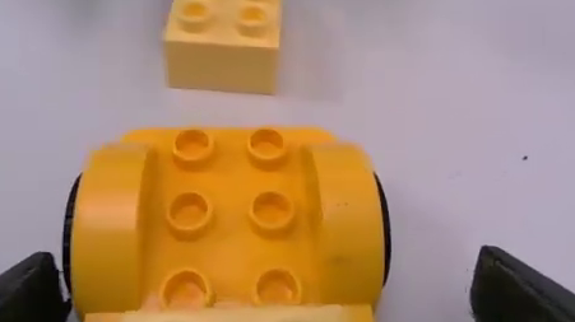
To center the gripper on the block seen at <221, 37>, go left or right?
Left.
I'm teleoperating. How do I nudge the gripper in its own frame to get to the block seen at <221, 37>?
Left by 1.3 centimeters, then up by 2.6 centimeters, then forward by 6.3 centimeters.
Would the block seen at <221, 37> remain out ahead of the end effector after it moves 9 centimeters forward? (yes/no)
No.
